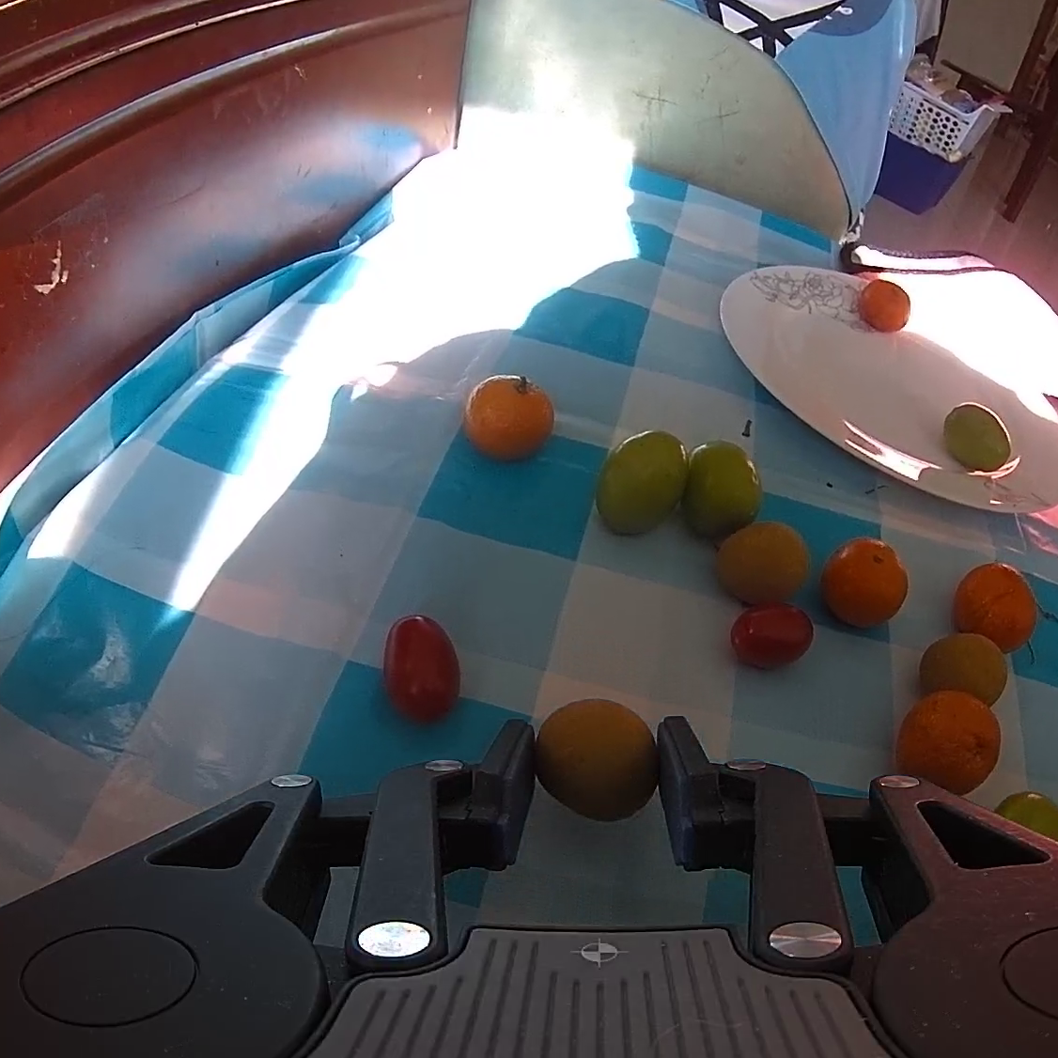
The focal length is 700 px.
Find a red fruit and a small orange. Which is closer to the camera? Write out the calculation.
Red fruit: at (420, 665), depth ≈ 17.8 cm
Small orange: at (863, 581), depth ≈ 21.8 cm
Depths: 17.8 < 21.8
Closer to the camera: red fruit
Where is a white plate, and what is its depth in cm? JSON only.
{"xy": [879, 394], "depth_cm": 32.4}
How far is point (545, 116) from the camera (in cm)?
44.8
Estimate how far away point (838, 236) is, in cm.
47.7
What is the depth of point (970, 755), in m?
0.177
